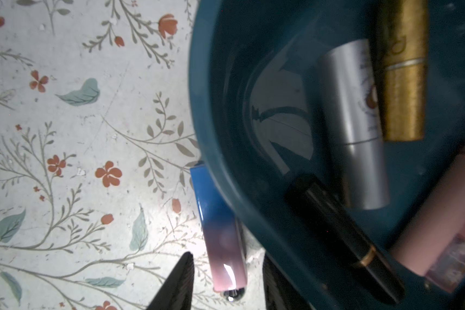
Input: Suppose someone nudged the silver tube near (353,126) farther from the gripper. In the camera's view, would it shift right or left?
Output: right
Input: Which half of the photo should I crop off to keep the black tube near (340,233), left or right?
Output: left
